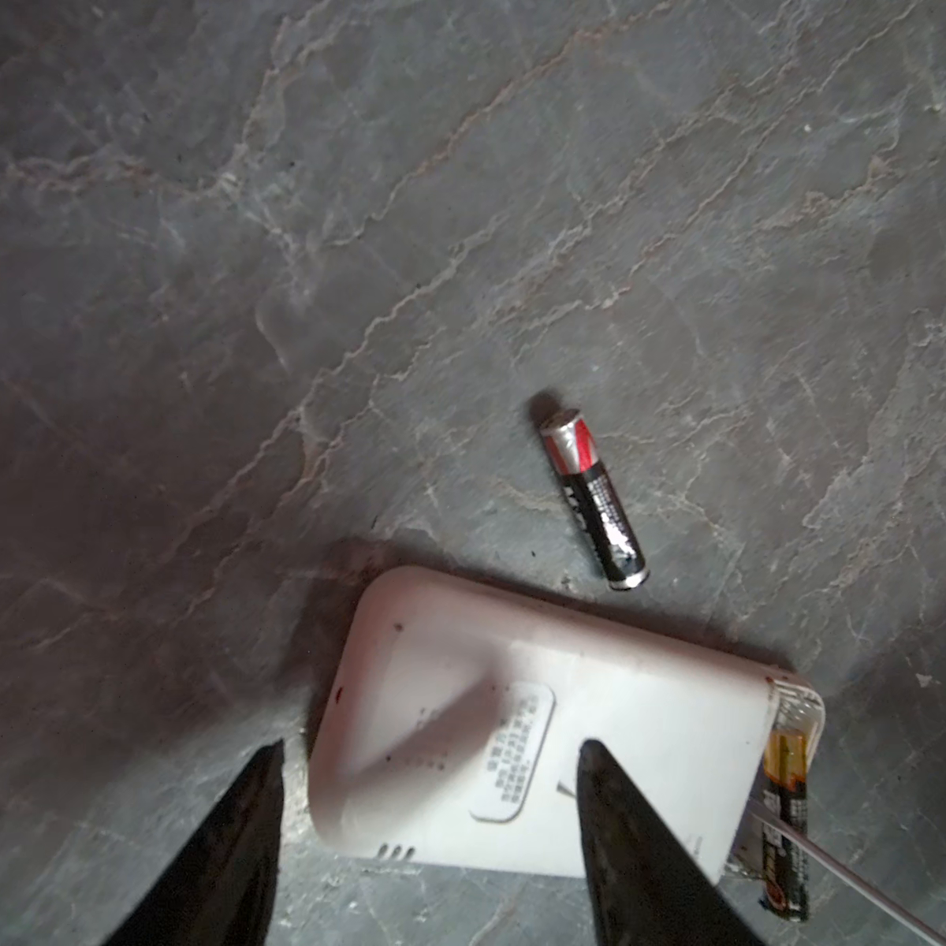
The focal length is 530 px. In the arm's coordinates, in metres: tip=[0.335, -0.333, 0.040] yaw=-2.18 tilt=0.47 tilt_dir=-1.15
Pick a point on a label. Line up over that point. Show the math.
Label: pixel (512, 754)
Where the gripper would land: (408, 736)
Offset right in the picture ≈ 0.023 m
Offset up in the picture ≈ -0.007 m
Picture right, in the arm's axes = (cos(yaw), sin(yaw)) = (cos(-2.18), sin(-2.18)) = (-0.572, -0.820)
Picture up, in the arm's axes = (-sin(yaw), cos(yaw)) = (0.820, -0.572)
Move = offset right · picture right + offset up · picture up = 0.023 · (-0.572, -0.820) + (-0.007) · (0.820, -0.572) = (-0.019, -0.015) m
Goal = tip + move = (0.335, -0.333) + (-0.019, -0.015) = (0.316, -0.348) m
Distance to move = √((-0.019)² + (-0.015)²) = 0.024 m
Already lined up (within 0.02 m)? 0.024 ≥ 0.02, so no
